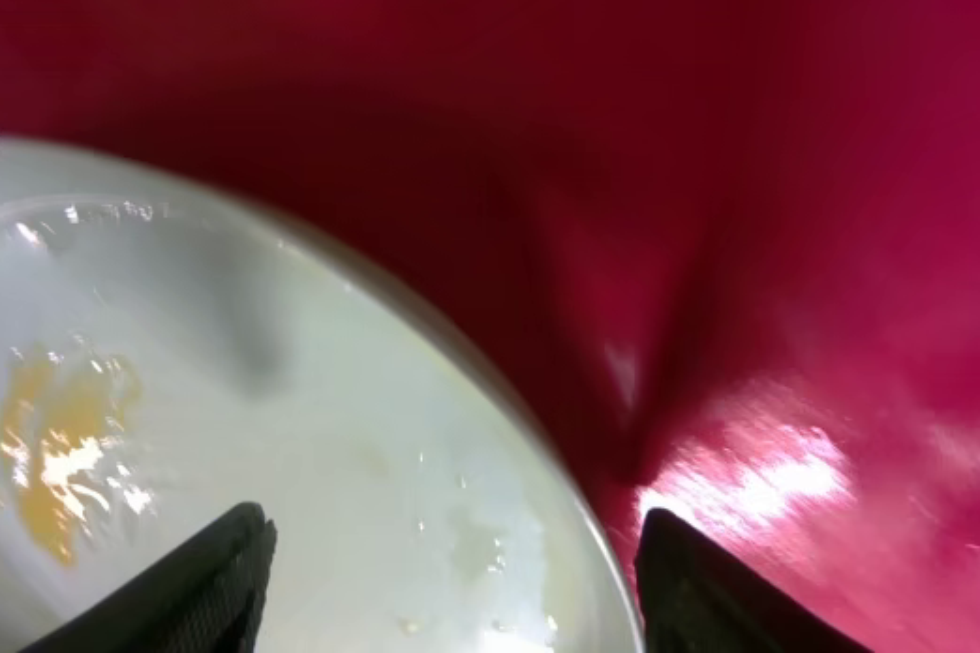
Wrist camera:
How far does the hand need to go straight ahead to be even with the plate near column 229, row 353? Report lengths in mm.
31 mm
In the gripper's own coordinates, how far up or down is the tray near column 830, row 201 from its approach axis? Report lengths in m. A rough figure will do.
up: 0.05 m
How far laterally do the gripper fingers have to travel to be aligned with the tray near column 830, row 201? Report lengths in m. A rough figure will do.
right: 0.05 m
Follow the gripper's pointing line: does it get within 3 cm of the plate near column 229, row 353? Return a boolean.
false
